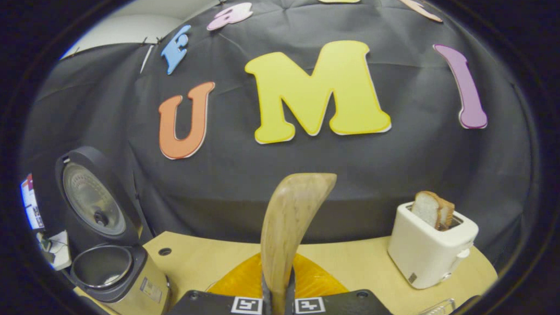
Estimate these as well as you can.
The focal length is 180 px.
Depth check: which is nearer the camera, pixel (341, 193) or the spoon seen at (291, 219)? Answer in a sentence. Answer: Out of pixel (341, 193) and the spoon seen at (291, 219), closest to the camera is the spoon seen at (291, 219).
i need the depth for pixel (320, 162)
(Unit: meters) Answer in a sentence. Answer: The estimated depth of pixel (320, 162) from the camera is 0.441 metres.
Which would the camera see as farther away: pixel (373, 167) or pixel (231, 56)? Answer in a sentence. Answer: As for pixel (373, 167) and pixel (231, 56), the farther away is pixel (231, 56).
